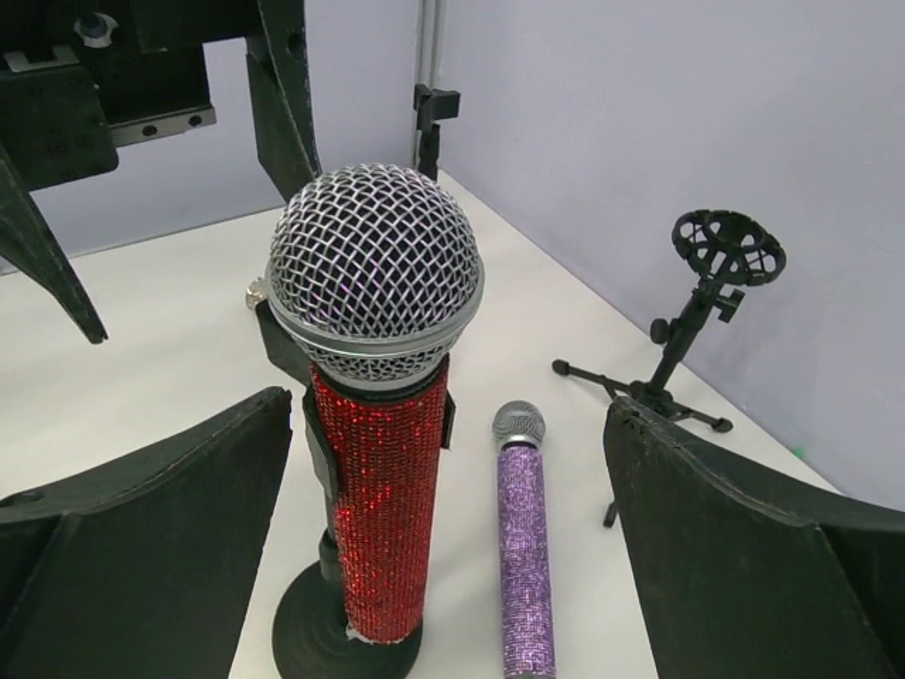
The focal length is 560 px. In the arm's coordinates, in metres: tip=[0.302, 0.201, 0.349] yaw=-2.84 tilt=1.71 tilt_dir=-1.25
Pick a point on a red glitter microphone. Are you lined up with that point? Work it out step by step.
Red glitter microphone: pixel (375, 269)
Where the gripper would land if lowered vertically: (444, 405)
Error right in the picture ≈ -0.020 m
Error up in the picture ≈ -0.005 m (measured in the arm's xy plane; from this camera angle, the point appears above the landing spot)
Picture right, in the arm's axes = (cos(yaw), sin(yaw)) = (cos(-2.84), sin(-2.84)) = (-0.955, -0.297)
Picture up, in the arm's axes = (-sin(yaw), cos(yaw)) = (0.297, -0.955)
Move = error right × picture right + error up × picture up = -0.020 × (-0.955, -0.297) + (-0.005) × (0.297, -0.955) = (0.018, 0.011) m
Goal = tip + move = (0.302, 0.201) + (0.018, 0.011) = (0.320, 0.212) m
Length of the move = √(0.018² + 0.011²) = 0.021 m
Lined up (within 0.02 m)? 0.021 ≥ 0.02, so no
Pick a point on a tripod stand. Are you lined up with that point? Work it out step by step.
Tripod stand: pixel (727, 248)
Where the gripper would land if lowered vertically: (444, 405)
Error right in the picture ≈ 0.255 m
Error up in the picture ≈ 0.312 m
Picture right, in the arm's axes = (cos(yaw), sin(yaw)) = (cos(-2.84), sin(-2.84)) = (-0.955, -0.297)
Picture up, in the arm's axes = (-sin(yaw), cos(yaw)) = (0.297, -0.955)
Move = error right × picture right + error up × picture up = 0.255 × (-0.955, -0.297) + 0.312 × (0.297, -0.955) = (-0.151, -0.374) m
Goal = tip + move = (0.302, 0.201) + (-0.151, -0.374) = (0.151, -0.173) m
Length of the move = √((-0.151)² + (-0.374)²) = 0.403 m
Lined up (within 0.02 m)? 0.403 ≥ 0.02, so no
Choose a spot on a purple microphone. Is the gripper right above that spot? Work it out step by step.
Purple microphone: pixel (519, 427)
Where the gripper would land if lowered vertically: (444, 405)
Error right in the picture ≈ 0.094 m
Error up in the picture ≈ 0.222 m (measured in the arm's xy plane; from this camera angle, the point appears below the landing spot)
Picture right, in the arm's axes = (cos(yaw), sin(yaw)) = (cos(-2.84), sin(-2.84)) = (-0.955, -0.297)
Picture up, in the arm's axes = (-sin(yaw), cos(yaw)) = (0.297, -0.955)
Move = error right × picture right + error up × picture up = 0.094 × (-0.955, -0.297) + 0.222 × (0.297, -0.955) = (-0.024, -0.240) m
Goal = tip + move = (0.302, 0.201) + (-0.024, -0.240) = (0.278, -0.039) m
Length of the move = √((-0.024)² + (-0.240)²) = 0.241 m
Lined up (within 0.02 m)? 0.241 ≥ 0.02, so no
